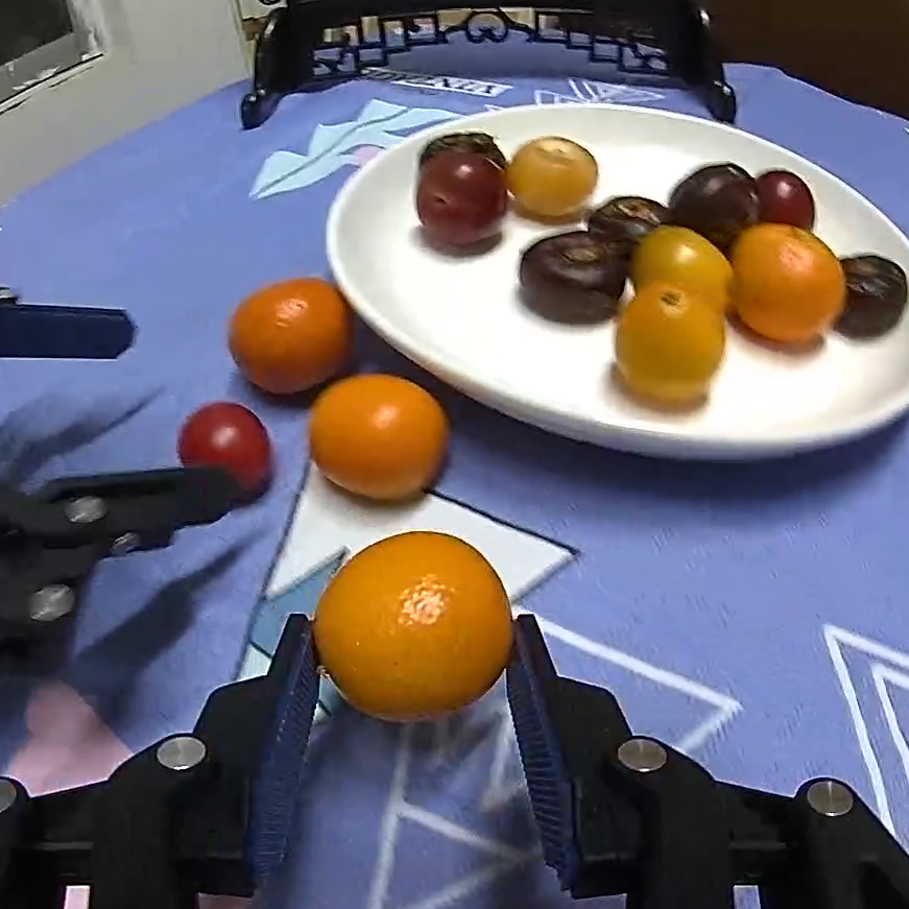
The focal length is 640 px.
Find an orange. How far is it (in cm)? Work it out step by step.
Pixel: (412, 624)
Edge pixels: (321, 665), (504, 588)
Size in the image = √((504 − 321)² + (665 − 588)²) = 199 px
Physical size ≈ 3.5 cm
Depth = focal length × physical size / size in the image = 640 × 3.5 / 199 = 11.3 cm
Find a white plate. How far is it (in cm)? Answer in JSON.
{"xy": [453, 313], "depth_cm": 23.7}
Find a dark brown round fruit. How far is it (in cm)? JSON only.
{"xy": [877, 285], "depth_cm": 19.3}
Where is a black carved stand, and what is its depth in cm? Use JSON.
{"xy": [632, 26], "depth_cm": 41.5}
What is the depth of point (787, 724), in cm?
13.2
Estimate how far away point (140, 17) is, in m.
1.031
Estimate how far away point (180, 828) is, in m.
0.064
